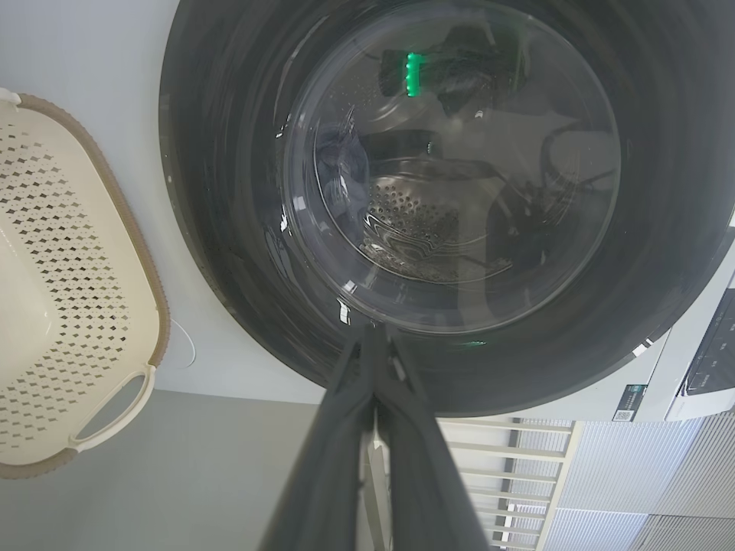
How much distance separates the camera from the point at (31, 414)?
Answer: 35.1 cm
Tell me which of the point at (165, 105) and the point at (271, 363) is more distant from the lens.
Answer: The point at (271, 363)
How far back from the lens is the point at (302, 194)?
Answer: 35.2 cm
